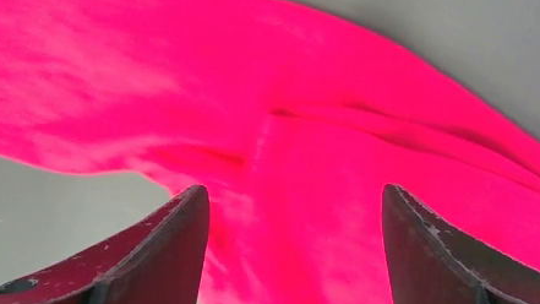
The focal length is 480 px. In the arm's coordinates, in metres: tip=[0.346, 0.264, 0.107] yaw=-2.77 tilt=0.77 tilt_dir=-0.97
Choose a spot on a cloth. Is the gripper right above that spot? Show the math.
Cloth: at (78, 57)
Going straight down, the gripper lands at: (331, 152)
Gap right in the image ≈ -0.117 m
Gap up in the image ≈ 0.044 m
Image right, in the arm's axes = (cos(yaw), sin(yaw)) = (cos(-2.77), sin(-2.77)) = (-0.932, -0.363)
Image up, in the arm's axes = (-sin(yaw), cos(yaw)) = (0.363, -0.932)
Move = gap right · image right + gap up · image up = -0.117 · (-0.932, -0.363) + 0.044 · (0.363, -0.932) = (0.125, 0.001) m
Target = tip + move = (0.346, 0.264) + (0.125, 0.001) = (0.471, 0.265) m
Length of the move = √(0.125² + 0.001²) = 0.125 m
Lined up (within 0.02 m)? 0.125 ≥ 0.02, so no
